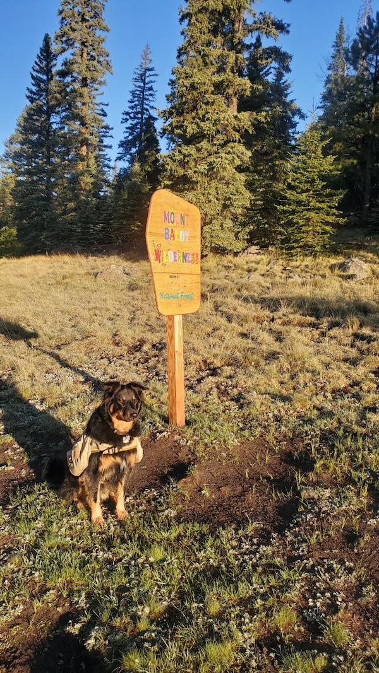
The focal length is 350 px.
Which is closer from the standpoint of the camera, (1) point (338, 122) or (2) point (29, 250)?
(1) point (338, 122)

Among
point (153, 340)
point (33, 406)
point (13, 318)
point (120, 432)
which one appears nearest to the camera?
point (120, 432)

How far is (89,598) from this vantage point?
255cm

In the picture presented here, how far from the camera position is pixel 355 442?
4367mm

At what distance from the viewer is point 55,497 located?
3736 millimetres

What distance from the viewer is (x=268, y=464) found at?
4.21 meters

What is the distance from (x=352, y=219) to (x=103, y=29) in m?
27.3

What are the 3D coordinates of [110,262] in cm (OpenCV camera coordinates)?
(-500, -467, 2186)

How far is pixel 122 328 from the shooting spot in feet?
32.9

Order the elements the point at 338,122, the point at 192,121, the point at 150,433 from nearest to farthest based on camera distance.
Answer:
the point at 150,433
the point at 192,121
the point at 338,122

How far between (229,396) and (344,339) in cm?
359

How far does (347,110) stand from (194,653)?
29.1 m

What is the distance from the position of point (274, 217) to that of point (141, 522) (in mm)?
19205

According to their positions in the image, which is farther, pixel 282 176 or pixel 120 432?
pixel 282 176

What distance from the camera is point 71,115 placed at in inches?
1231

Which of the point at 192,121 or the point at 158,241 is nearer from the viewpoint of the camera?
the point at 158,241

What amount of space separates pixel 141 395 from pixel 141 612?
69.9 inches

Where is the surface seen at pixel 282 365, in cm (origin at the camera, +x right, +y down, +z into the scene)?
(188, 59, 698)

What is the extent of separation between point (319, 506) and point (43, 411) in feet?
15.0

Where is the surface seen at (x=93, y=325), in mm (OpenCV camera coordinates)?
(-2906, -343, 10445)

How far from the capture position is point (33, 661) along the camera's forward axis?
2.13 meters

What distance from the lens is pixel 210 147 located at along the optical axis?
1759 centimetres

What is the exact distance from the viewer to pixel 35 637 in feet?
7.47
